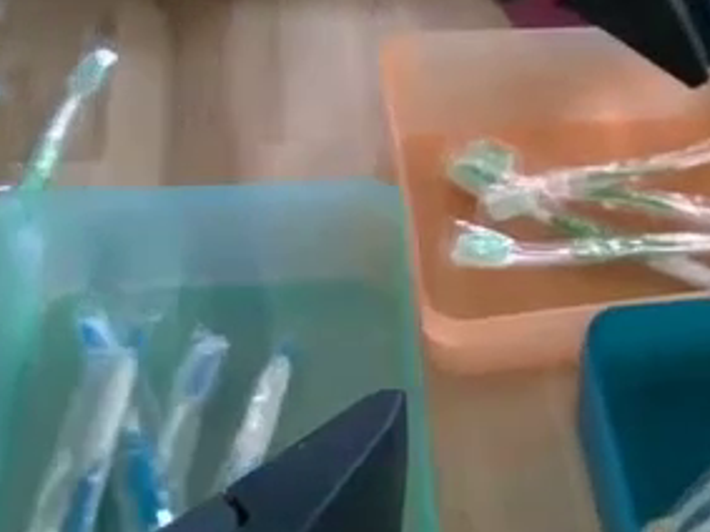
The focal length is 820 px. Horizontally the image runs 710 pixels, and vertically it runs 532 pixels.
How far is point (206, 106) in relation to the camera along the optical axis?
0.51 metres

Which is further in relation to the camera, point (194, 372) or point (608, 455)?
point (194, 372)

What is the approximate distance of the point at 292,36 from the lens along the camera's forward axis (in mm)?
545

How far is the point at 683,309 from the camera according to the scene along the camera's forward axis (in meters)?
0.35

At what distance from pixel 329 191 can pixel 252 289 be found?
0.07 m

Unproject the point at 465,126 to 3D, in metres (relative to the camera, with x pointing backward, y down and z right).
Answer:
(-0.491, -0.084, 0.068)

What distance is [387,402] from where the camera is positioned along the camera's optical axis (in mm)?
100

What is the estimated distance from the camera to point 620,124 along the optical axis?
0.50 m

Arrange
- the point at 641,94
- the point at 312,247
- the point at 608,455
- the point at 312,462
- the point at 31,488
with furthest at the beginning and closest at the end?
the point at 641,94, the point at 312,247, the point at 31,488, the point at 608,455, the point at 312,462

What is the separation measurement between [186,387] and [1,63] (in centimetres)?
25.7

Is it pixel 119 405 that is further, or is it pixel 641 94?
pixel 641 94

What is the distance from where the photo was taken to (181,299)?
43.2 centimetres

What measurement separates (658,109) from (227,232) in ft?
0.91

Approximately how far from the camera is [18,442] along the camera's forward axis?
1.285ft

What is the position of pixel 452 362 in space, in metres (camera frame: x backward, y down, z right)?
(-0.393, 0.047, 0.048)

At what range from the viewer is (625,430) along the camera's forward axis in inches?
15.01

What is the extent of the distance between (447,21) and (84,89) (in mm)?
230
